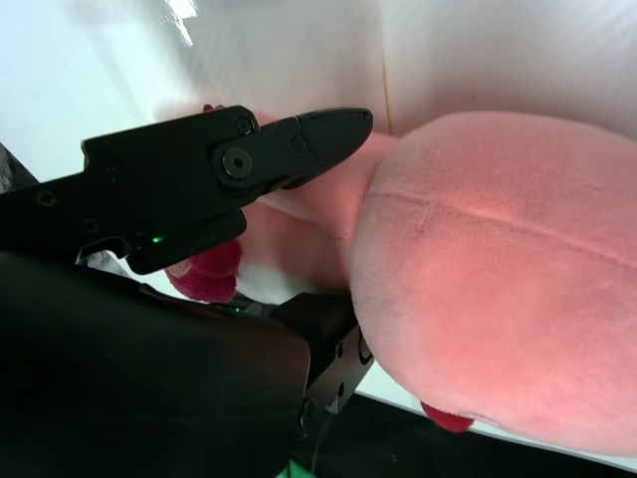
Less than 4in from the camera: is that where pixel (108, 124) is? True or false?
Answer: false
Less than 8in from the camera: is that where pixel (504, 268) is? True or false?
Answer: true
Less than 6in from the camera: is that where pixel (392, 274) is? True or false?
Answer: true
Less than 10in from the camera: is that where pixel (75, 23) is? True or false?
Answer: true
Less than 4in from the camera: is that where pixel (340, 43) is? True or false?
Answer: false
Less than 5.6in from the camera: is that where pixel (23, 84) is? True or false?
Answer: false
